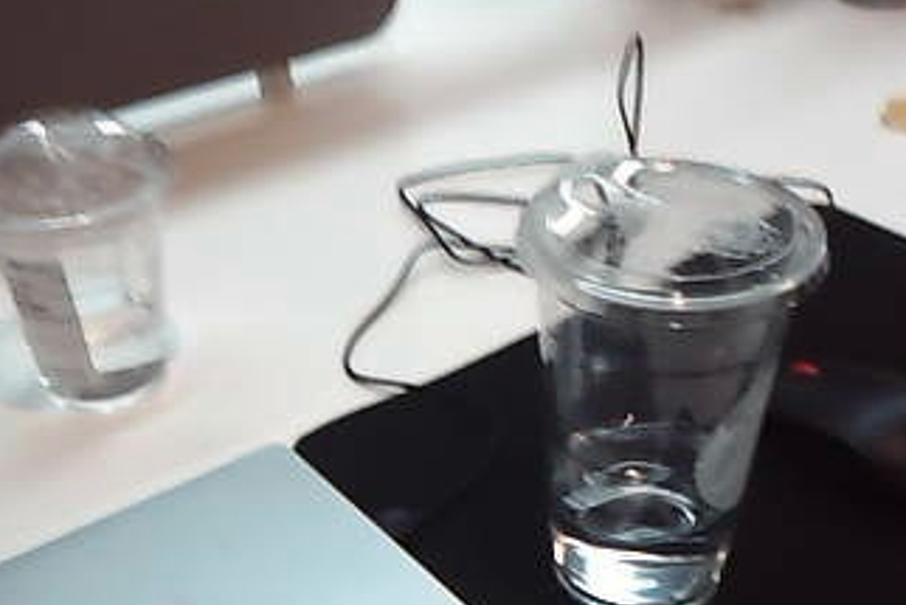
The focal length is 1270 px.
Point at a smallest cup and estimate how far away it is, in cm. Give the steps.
Location: (60, 189)
Edges: (31, 118), (159, 378)
Span in the image = √((159 − 31)² + (378 − 118)²) = 290 px
Actual span ≈ 12.9 cm
Depth = focal length × actual span / span in the image = 1270 × 12.9 / 290 = 56.5 cm
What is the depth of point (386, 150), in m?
0.802
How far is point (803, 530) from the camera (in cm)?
50.3
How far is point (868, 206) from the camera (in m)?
0.719
